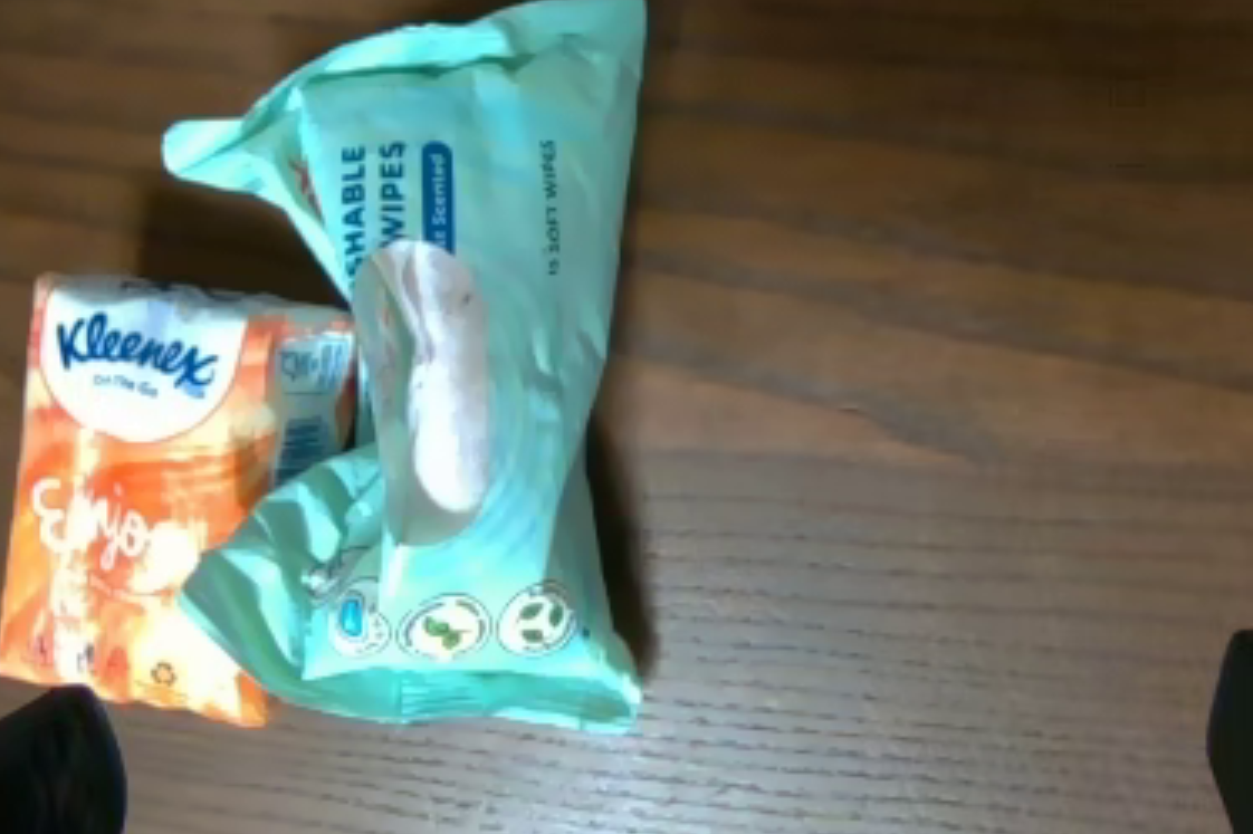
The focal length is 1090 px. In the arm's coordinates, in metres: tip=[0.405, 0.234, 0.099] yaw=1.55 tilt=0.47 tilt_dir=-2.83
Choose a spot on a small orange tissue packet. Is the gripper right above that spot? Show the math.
Small orange tissue packet: at (145, 504)
Where the gripper would land: (732, 562)
Gap right in the picture: about -0.094 m
Gap up in the picture: about 0.013 m
Picture right, in the arm's axes = (cos(yaw), sin(yaw)) = (cos(1.55), sin(1.55)) = (0.021, 1.000)
Picture up, in the arm's axes = (-sin(yaw), cos(yaw)) = (-1.000, 0.021)
Move = gap right * picture right + gap up * picture up = -0.094 * (0.021, 1.000) + 0.013 * (-1.000, 0.021) = (-0.015, -0.094) m
New position = tip + move = (0.405, 0.234) + (-0.015, -0.094) = (0.390, 0.140) m
Distance to move = sqrt((-0.015)^2 + (-0.094)^2) = 0.095 m
Lined up (within 0.02 m)? 0.095 >= 0.02, so no
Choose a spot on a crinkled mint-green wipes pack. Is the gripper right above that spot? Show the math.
Crinkled mint-green wipes pack: at (450, 370)
Where the gripper would land: (732, 562)
Gap right in the picture: about -0.039 m
Gap up in the picture: about 0.035 m
Picture right, in the arm's axes = (cos(yaw), sin(yaw)) = (cos(1.55), sin(1.55)) = (0.021, 1.000)
Picture up, in the arm's axes = (-sin(yaw), cos(yaw)) = (-1.000, 0.021)
Move = gap right * picture right + gap up * picture up = -0.039 * (0.021, 1.000) + 0.035 * (-1.000, 0.021) = (-0.036, -0.038) m
New position = tip + move = (0.405, 0.234) + (-0.036, -0.038) = (0.369, 0.196) m
Distance to move = sqrt((-0.036)^2 + (-0.038)^2) = 0.052 m
Lined up (within 0.02 m)? 0.052 >= 0.02, so no
